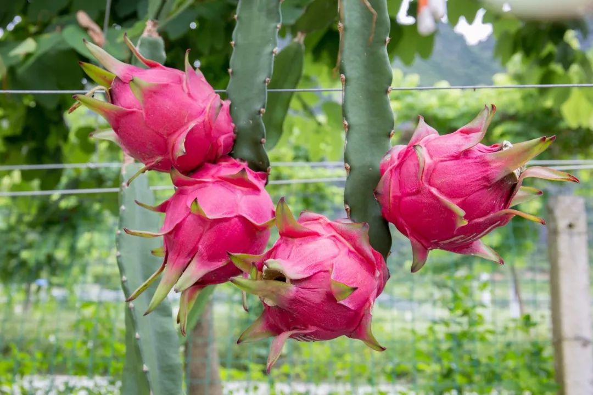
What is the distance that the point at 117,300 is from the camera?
2.73 meters

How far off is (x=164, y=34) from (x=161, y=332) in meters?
1.09

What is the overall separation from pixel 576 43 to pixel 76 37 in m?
4.30

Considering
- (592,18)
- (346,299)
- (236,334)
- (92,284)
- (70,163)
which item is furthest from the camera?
(92,284)

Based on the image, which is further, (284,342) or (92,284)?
(92,284)

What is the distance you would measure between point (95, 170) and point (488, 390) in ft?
6.89

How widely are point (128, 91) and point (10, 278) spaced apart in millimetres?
2976

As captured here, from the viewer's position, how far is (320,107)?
2.11 meters

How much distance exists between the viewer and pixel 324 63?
1.80 metres

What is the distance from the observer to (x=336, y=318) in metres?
0.42

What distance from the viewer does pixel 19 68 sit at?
1.43m

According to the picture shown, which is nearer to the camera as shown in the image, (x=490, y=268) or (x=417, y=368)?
(x=417, y=368)

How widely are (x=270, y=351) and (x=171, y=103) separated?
0.21 metres

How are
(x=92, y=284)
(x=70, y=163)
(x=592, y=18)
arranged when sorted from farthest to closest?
(x=92, y=284) → (x=70, y=163) → (x=592, y=18)

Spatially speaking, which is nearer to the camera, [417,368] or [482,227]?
[482,227]

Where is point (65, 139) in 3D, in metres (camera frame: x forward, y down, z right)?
(2.15, -0.21, -0.81)

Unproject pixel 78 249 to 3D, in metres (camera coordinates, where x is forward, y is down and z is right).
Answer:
(3.26, 0.28, -1.16)

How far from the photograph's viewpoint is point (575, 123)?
2.16m

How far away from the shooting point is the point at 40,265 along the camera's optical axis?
336 centimetres

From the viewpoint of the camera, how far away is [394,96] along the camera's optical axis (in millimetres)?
5785

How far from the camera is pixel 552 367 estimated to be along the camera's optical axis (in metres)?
2.40

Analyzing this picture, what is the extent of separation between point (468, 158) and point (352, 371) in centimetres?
207

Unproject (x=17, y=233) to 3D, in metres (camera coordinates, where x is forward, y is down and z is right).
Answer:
(3.14, 0.19, -1.43)
